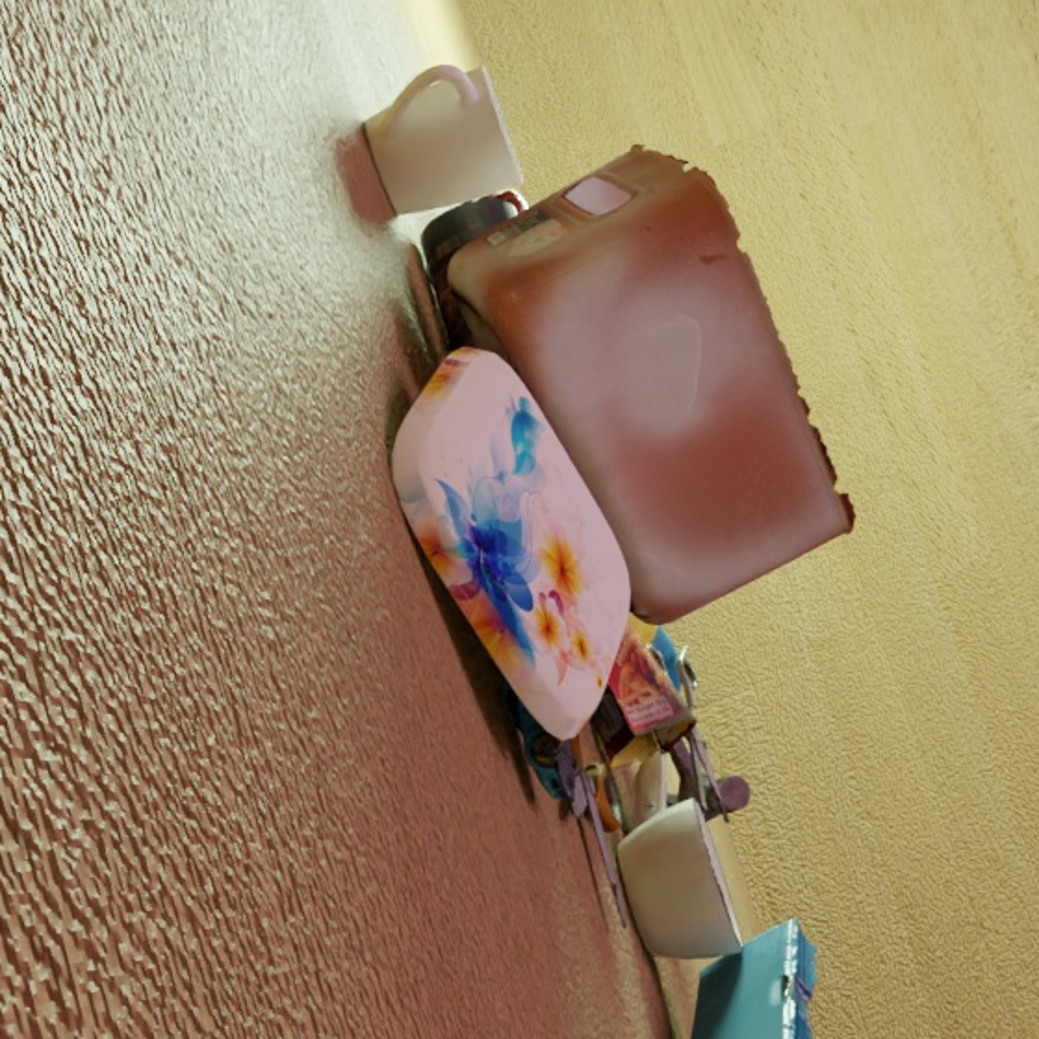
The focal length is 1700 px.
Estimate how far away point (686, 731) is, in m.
1.28
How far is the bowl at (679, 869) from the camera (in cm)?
122.0
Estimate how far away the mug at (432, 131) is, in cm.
114.1
